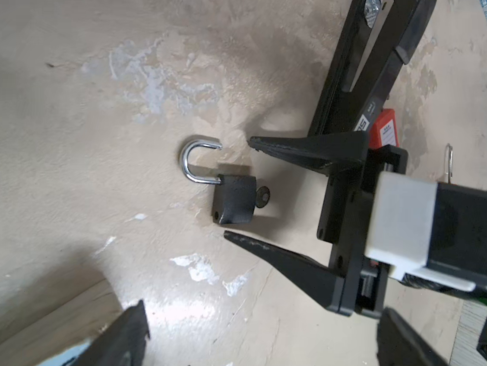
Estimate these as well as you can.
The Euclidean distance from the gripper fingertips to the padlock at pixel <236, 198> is 110 mm.
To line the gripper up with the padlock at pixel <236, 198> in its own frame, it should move 16 mm to the left and 25 mm down.
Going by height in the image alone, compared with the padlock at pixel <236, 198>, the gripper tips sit lower.
